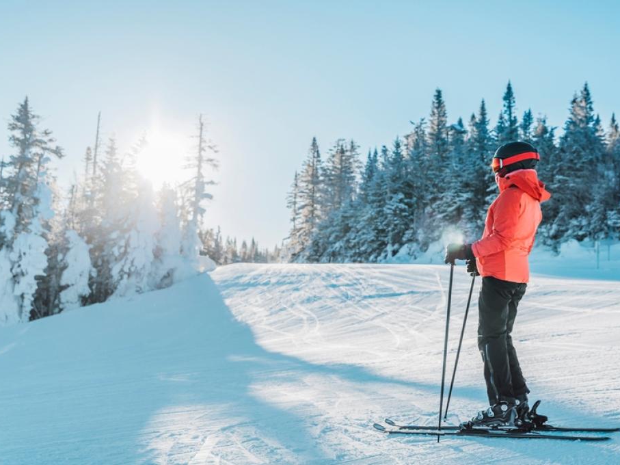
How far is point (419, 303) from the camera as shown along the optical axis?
12.1m

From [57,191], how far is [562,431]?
35041mm

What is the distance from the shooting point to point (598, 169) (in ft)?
90.6

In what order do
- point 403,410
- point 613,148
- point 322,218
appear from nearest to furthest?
point 403,410, point 613,148, point 322,218

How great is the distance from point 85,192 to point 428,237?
28.9 metres

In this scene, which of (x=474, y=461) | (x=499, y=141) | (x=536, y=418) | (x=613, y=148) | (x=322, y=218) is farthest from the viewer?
(x=322, y=218)

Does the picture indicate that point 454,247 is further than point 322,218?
No

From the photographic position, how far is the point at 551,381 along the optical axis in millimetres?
4497

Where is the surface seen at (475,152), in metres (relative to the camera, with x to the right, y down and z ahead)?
(13.94, -6.71, 38.47)

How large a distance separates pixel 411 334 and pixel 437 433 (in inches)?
232

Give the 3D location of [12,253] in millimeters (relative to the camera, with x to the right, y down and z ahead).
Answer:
(-14292, 1003, 21906)

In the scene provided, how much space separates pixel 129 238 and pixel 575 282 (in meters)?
20.4

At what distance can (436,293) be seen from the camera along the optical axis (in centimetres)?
1298

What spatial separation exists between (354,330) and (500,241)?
7.50m

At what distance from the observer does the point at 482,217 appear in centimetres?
3293

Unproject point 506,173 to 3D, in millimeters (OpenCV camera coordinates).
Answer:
(1478, -444, 3429)

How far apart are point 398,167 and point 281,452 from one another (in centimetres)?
4131

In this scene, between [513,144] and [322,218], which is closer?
[513,144]

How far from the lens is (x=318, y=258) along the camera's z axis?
45.6 m

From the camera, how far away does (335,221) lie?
148ft

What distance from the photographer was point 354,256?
133 ft

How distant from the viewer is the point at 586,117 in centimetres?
3689

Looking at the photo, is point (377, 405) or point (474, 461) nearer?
point (474, 461)
